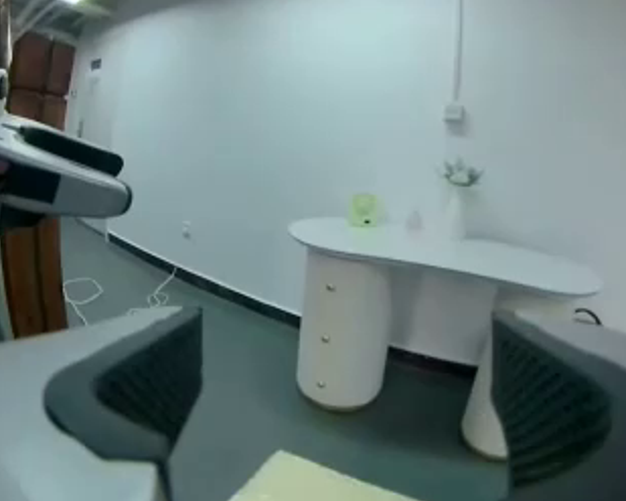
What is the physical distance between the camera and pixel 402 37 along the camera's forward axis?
1.198m

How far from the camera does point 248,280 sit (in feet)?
6.686

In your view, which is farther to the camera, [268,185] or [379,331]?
[268,185]

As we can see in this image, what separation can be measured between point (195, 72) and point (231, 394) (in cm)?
204.3

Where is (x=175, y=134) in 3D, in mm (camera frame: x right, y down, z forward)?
(-1077, -826, 2141)

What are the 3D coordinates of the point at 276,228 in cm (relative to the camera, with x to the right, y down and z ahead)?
(-21.6, -12.7, 183.0)

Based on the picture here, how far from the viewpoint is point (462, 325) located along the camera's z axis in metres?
1.429

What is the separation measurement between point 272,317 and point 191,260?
787 millimetres

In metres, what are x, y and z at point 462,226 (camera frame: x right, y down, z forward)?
(0.645, -0.081, 1.238)

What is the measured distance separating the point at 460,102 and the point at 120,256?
2.919 m

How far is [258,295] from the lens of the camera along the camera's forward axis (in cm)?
202.0

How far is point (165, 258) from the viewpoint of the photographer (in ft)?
8.113

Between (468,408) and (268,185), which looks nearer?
(468,408)

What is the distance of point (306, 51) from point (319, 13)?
243 millimetres

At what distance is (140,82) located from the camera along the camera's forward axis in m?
2.292

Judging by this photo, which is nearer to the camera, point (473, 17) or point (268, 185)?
point (473, 17)

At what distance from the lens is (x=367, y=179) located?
1.481 meters

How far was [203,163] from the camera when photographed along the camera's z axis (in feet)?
6.664

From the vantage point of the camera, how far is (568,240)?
1094 mm

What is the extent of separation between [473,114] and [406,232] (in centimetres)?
62.0

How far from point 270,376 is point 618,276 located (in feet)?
5.439
